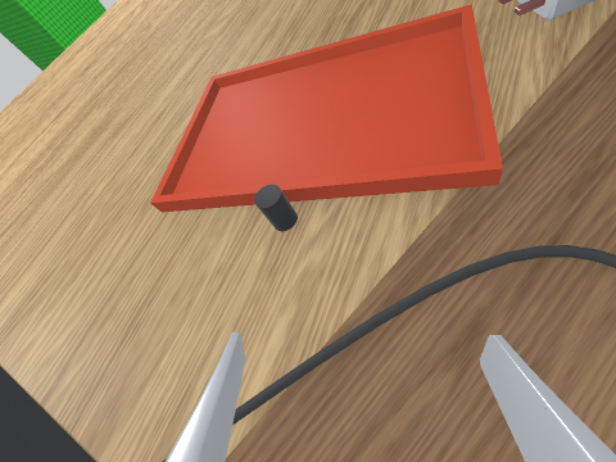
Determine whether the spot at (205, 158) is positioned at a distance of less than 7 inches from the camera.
No
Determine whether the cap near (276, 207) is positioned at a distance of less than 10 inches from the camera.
Yes
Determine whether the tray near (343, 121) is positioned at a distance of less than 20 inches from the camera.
Yes
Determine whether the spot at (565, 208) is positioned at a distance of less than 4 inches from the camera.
No
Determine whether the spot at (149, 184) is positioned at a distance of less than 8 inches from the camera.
No
